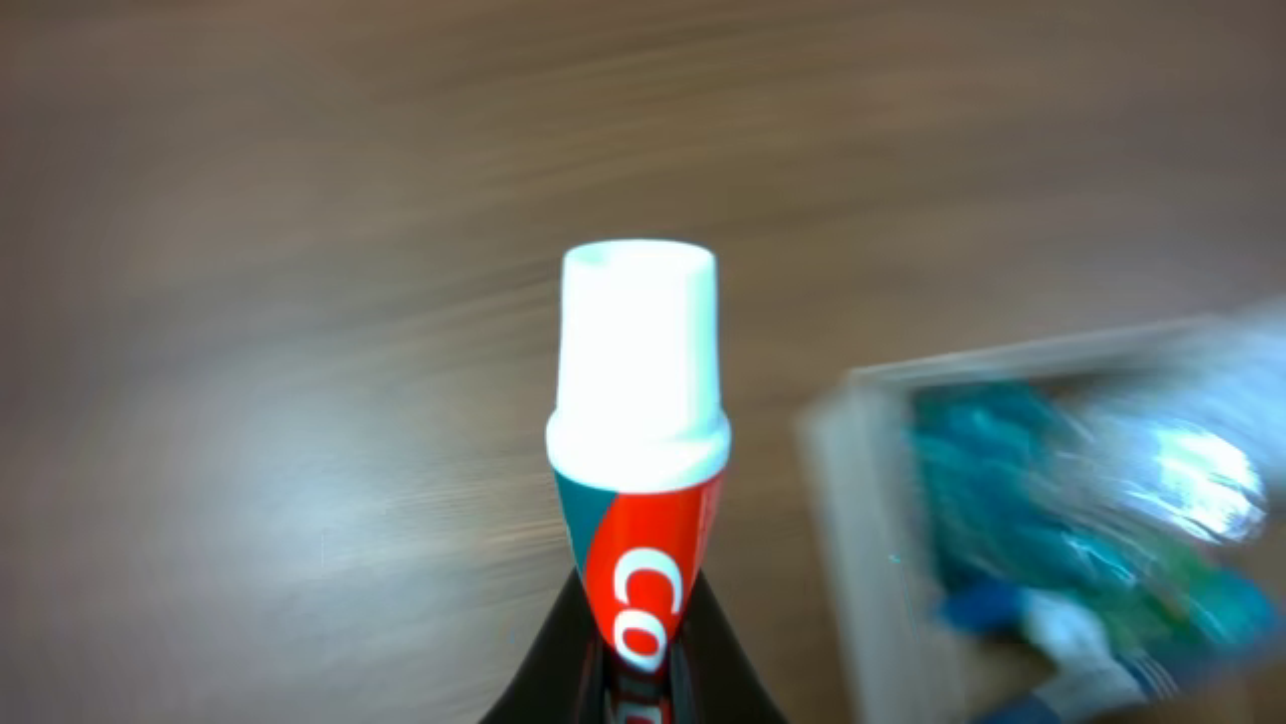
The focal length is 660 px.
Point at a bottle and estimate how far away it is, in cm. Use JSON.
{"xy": [635, 433], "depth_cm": 7.0}
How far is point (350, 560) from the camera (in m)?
0.321
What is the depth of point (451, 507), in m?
0.328
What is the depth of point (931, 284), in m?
0.360
